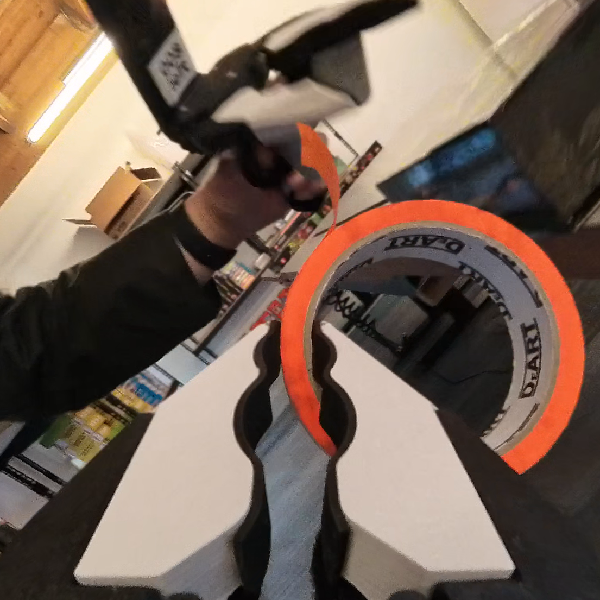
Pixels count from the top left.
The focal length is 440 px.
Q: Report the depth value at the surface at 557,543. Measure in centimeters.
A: 6.2
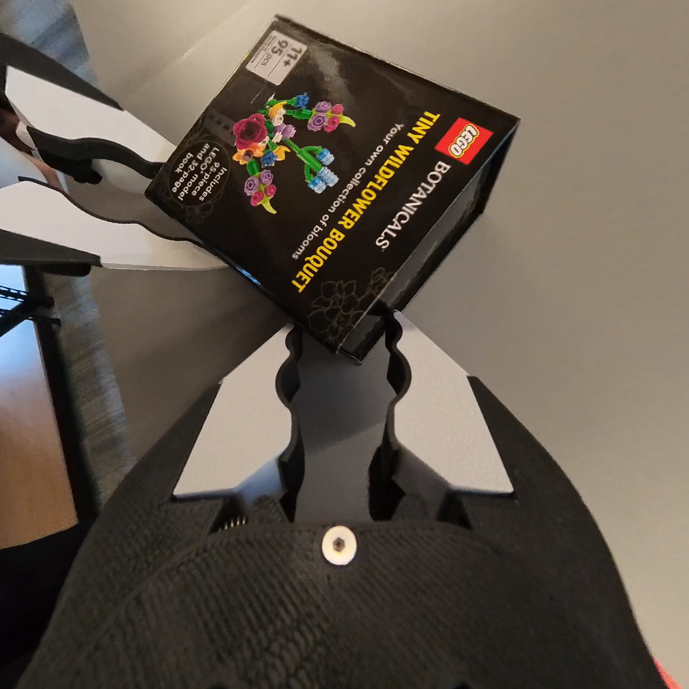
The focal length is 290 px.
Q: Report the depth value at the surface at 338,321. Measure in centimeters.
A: 11.2
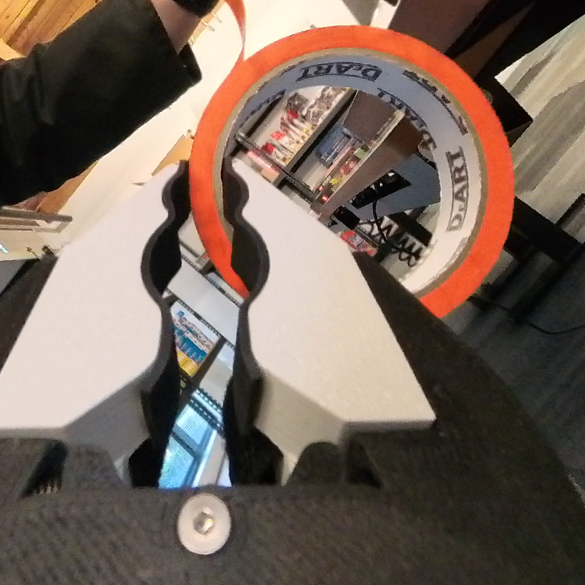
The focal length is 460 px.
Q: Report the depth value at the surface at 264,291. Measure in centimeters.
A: 8.7
